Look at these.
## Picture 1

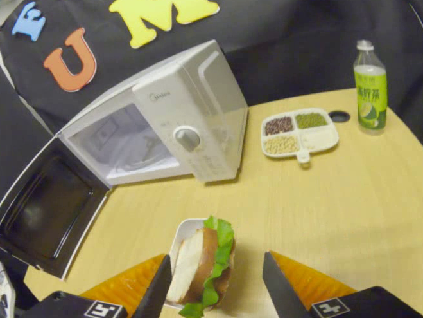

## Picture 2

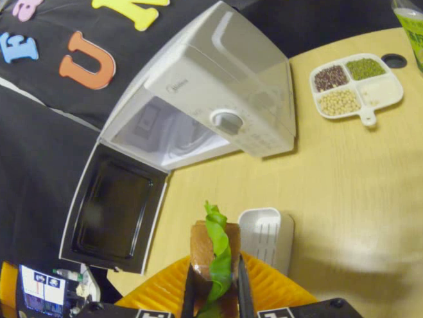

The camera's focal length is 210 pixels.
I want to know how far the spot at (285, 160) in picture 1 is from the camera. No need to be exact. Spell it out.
thirty-seven centimetres
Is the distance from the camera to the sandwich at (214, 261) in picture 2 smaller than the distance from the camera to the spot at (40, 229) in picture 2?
yes
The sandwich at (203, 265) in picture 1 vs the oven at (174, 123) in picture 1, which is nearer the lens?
the sandwich
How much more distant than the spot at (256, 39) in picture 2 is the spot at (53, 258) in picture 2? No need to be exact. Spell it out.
fifty-five centimetres
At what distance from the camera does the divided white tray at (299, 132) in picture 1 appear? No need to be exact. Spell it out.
thirty-nine centimetres
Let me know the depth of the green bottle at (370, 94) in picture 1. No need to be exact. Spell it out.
twenty-five centimetres
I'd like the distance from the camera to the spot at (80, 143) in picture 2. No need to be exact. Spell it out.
one hundred centimetres
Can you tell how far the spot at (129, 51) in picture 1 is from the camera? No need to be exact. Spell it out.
sixty-four centimetres
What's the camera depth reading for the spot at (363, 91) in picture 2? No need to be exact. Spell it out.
twenty-five centimetres
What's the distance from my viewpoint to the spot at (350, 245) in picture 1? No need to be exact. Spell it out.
twenty centimetres
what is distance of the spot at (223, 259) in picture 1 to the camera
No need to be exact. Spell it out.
fifteen centimetres
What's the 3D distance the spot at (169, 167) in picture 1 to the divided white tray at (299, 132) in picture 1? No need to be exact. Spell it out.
twenty-nine centimetres
